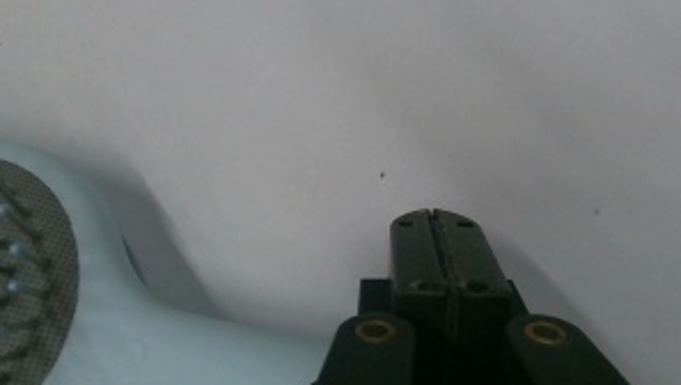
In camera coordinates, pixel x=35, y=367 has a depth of 11.5 centimeters.
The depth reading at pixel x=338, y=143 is 12.5 centimeters.
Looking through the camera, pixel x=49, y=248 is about 12.2 centimeters away.
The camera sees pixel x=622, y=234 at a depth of 10.9 centimeters.
